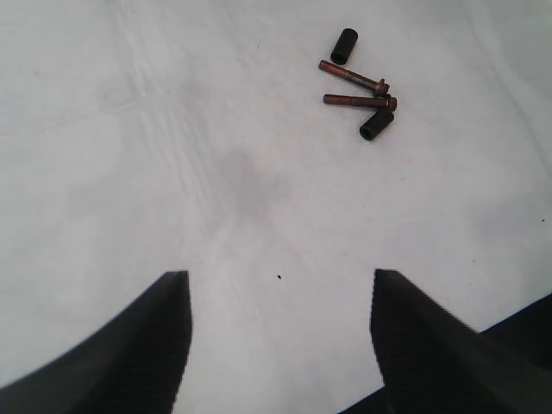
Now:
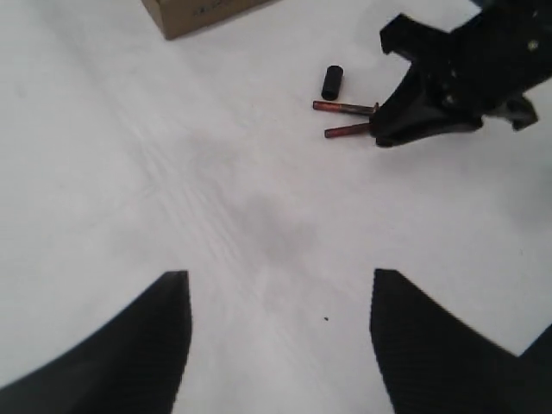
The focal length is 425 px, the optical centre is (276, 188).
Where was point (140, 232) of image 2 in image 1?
[111, 146]
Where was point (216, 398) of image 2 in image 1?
hidden
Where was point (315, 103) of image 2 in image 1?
[322, 62]
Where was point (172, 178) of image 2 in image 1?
[157, 99]
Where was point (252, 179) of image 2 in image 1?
[240, 123]
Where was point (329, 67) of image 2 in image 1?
[345, 29]
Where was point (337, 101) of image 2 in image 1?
[345, 66]
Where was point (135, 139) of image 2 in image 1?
[128, 47]
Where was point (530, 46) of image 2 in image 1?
moved
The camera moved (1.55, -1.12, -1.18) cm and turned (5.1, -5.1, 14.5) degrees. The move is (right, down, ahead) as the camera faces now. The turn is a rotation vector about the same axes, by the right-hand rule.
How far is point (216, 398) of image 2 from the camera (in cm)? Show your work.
Match in image 1: hidden, so can't triangulate
Depth ≈ 33.4 cm
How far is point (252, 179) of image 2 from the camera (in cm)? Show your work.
Match in image 1: (240, 123)
Lens distortion: small
Corrected for the turn = (240, 123) rotated by (-5.1, 5.1, -14.5) degrees = (268, 167)
Shift in x = 268 − 252 = 16 px
Pixels from centre = 268 − 276 = -8 px
Depth = (focal length × move right − pixels from centre × move ahead) ÷ shift = (425 × 1.55 − (-8) × (-1.18)) ÷ 16 = (658.75 − 9.44) ÷ 16 = 649.31 ÷ 16 = 40.6 cm
